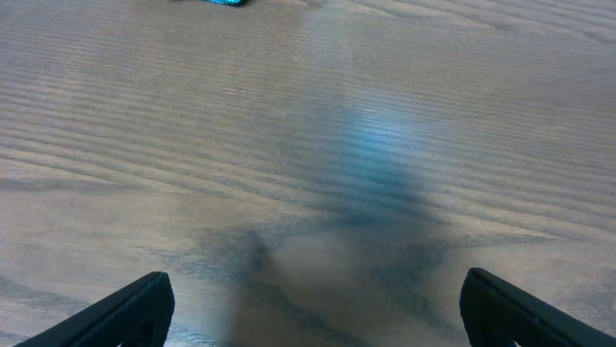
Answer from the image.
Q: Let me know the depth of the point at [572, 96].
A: 23.3 centimetres
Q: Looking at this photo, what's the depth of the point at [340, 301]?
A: 16.5 centimetres
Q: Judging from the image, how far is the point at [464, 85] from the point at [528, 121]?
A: 5.1 centimetres
